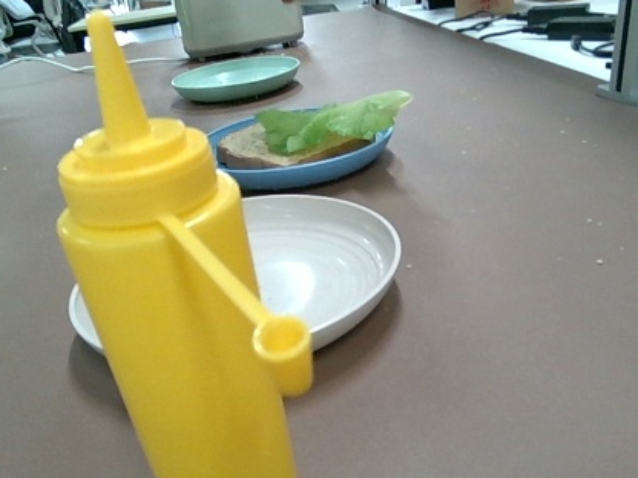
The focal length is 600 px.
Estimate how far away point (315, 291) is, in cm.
35.4
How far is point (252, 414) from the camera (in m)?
0.17
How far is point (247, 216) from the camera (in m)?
0.44
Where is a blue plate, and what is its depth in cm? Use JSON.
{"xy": [299, 175], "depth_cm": 49.8}
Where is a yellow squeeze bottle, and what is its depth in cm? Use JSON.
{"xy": [204, 362], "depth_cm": 15.5}
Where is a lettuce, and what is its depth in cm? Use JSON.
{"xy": [293, 132], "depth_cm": 53.8}
